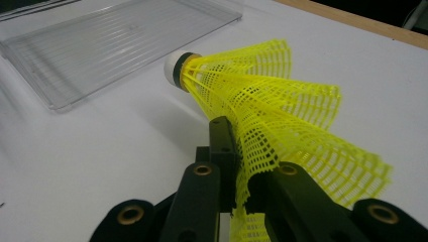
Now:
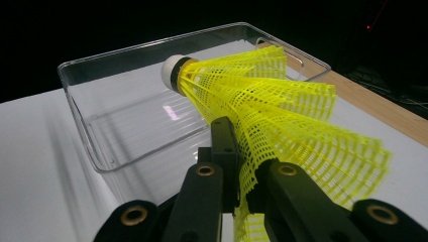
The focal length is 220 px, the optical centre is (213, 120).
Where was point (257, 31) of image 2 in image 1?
out of view
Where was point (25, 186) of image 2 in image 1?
out of view
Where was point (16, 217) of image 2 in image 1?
out of view
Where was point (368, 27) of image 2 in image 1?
out of view
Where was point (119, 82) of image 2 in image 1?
[39, 13]
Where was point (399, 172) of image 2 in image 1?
[330, 46]
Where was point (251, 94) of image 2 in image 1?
moved
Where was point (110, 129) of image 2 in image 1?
[30, 50]
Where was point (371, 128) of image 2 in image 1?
[306, 19]
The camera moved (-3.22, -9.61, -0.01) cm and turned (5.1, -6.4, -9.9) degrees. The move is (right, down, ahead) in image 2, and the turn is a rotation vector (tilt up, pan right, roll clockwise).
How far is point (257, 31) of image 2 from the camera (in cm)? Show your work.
In image 1: out of view, so can't triangulate
Depth: about 32.3 cm
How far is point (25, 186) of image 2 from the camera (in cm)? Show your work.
In image 1: out of view, so can't triangulate
Depth: about 21.0 cm
